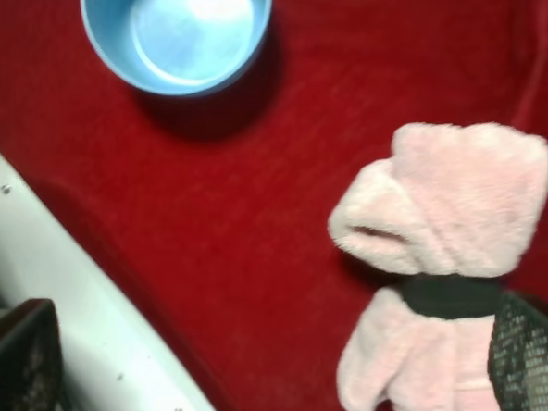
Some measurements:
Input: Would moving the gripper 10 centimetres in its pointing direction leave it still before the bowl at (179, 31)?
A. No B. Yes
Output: B
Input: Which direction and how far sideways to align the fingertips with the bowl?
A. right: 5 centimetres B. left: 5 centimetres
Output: B
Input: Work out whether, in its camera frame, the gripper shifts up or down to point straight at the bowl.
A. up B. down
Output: A
